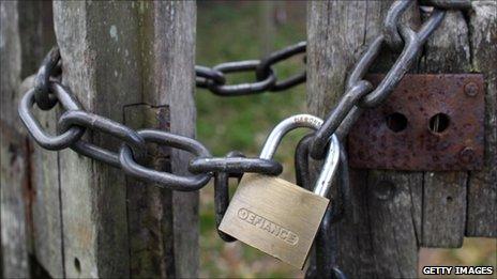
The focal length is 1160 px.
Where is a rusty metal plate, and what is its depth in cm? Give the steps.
Pixel: (422, 125)
Endpoints: (348, 148), (484, 107)
Span in pixels = sqrt((484 - 348)**2 + (148 - 107)**2) = 142 px
True span ~ 8.2 cm
Distance = focal length * true span / span in pixels = 1160 * 8.2 / 142 = 67.0 cm
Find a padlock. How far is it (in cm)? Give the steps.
Pixel: (281, 203)
Endpoints: (261, 250), (317, 118)
Span in pixels = sqrt((317 - 261)**2 + (250 - 118)**2) = 143 px
True span ~ 7.8 cm
Distance = focal length * true span / span in pixels = 1160 * 7.8 / 143 = 63.3 cm
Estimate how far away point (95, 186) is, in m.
0.68
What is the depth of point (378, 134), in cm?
67.5
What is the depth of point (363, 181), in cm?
68.7
